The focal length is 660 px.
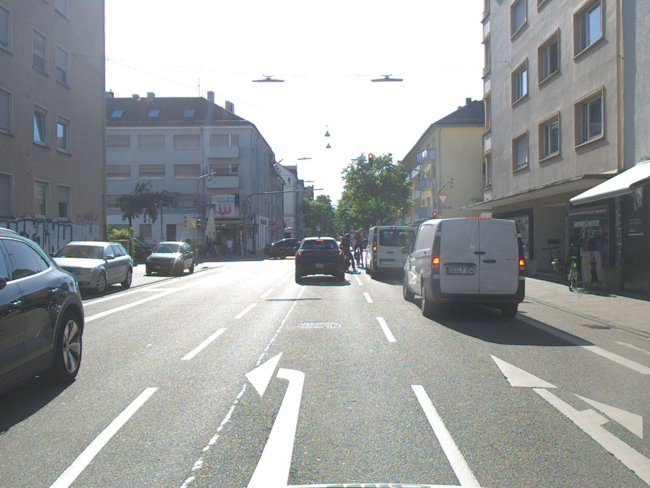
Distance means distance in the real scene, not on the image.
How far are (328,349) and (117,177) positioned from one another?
61.2 m

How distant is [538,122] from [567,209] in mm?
4737

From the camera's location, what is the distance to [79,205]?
29.4 metres

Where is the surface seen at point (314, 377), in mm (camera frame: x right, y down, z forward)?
(-117, 1382, 7146)

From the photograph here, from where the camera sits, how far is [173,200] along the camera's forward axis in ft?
202

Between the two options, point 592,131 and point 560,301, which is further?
point 592,131

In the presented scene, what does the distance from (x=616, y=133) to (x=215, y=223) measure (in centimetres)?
4691

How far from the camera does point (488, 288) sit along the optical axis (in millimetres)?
12112

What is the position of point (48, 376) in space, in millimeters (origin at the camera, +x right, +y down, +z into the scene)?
(-3154, 1440, 7575)

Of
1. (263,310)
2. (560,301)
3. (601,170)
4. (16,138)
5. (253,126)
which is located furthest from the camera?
(253,126)

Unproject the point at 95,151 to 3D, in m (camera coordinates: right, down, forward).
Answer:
(-10.92, -4.21, 31.52)

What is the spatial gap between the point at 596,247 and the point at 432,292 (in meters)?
8.57

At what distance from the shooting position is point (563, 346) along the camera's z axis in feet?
30.6

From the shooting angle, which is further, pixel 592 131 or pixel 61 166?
pixel 61 166

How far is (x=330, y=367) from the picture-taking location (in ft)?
25.1

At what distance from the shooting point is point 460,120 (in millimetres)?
65241

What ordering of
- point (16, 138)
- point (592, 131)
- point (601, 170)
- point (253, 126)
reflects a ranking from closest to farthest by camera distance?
point (601, 170), point (592, 131), point (16, 138), point (253, 126)

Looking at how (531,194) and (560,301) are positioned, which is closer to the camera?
(560,301)

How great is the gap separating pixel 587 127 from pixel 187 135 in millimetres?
50449

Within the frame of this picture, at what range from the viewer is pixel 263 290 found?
64.0 feet

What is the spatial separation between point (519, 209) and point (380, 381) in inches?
873

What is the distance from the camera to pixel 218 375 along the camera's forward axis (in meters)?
7.35

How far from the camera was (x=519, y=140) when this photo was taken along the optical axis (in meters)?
28.0
